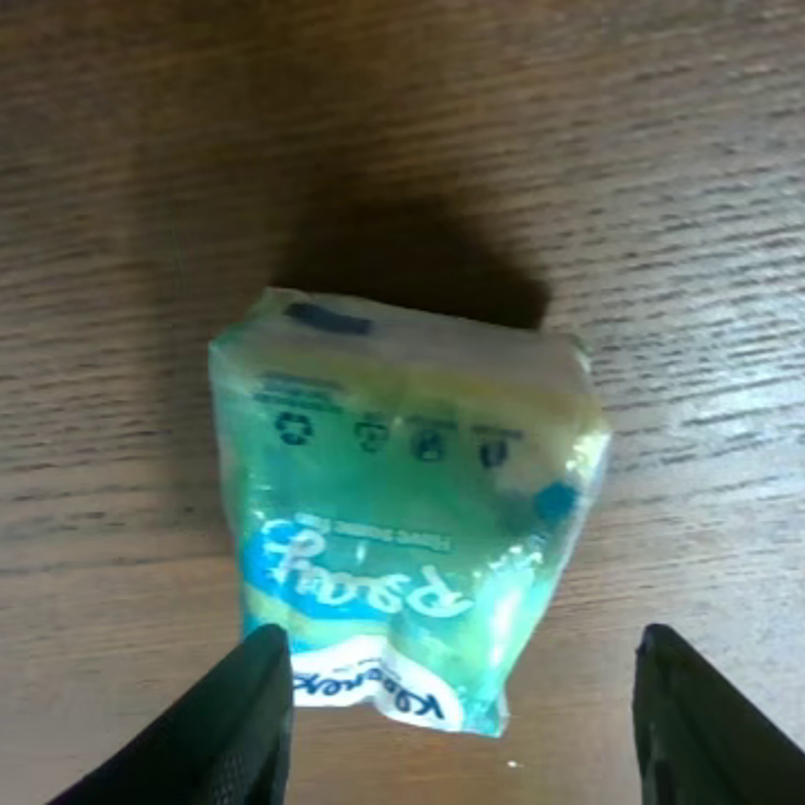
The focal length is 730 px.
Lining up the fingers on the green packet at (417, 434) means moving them 0.004 meters to the left and 0.029 meters up.
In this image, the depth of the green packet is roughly 0.091 meters.
